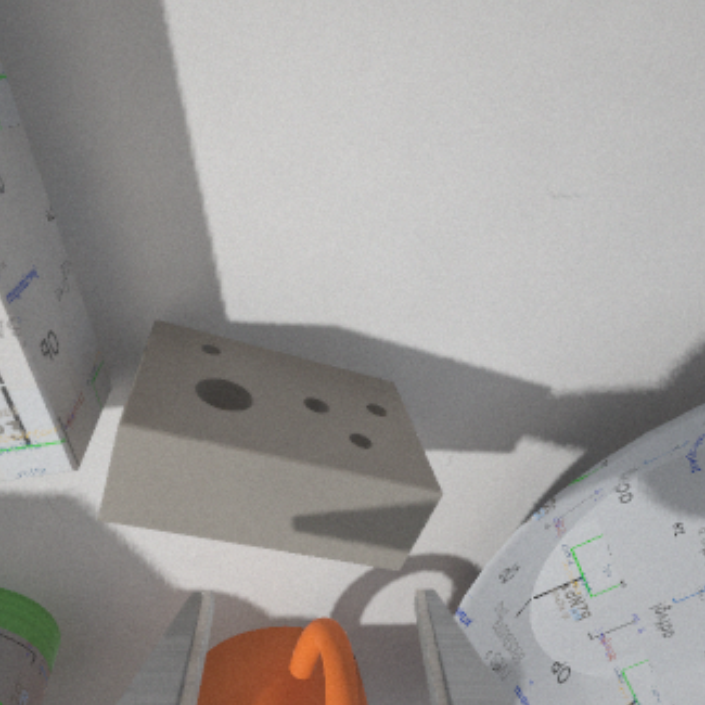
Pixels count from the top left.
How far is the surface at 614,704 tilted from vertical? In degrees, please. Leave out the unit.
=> 60
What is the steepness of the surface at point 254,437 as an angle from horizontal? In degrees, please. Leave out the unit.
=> 90
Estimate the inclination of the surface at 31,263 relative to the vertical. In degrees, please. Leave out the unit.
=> 0
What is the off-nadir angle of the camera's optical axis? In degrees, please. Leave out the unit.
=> 28
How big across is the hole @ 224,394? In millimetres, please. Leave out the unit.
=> 14
